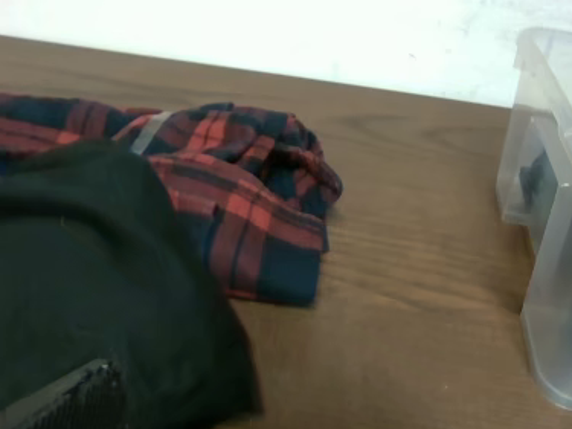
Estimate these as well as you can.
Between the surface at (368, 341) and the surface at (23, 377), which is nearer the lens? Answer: The surface at (23, 377)
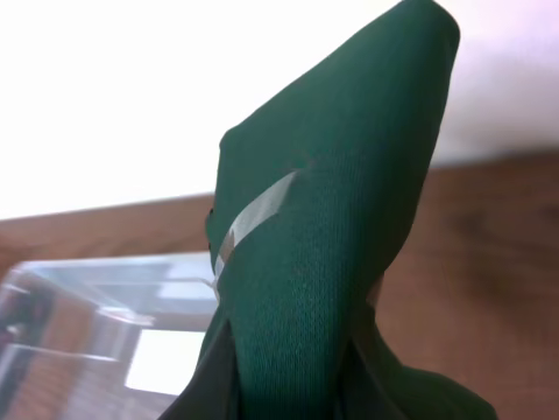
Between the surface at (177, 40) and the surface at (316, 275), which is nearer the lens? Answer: The surface at (316, 275)
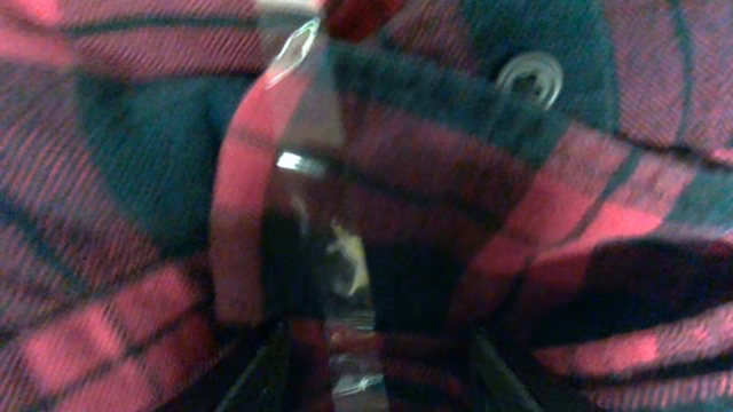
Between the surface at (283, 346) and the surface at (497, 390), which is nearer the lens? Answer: The surface at (497, 390)
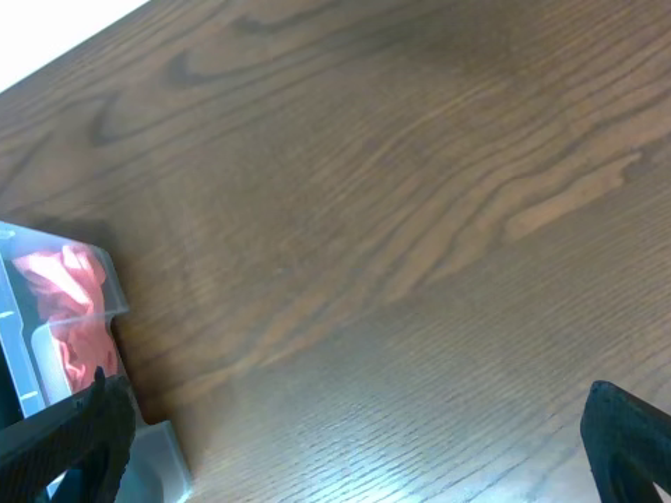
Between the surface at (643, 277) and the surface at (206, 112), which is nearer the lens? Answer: The surface at (643, 277)
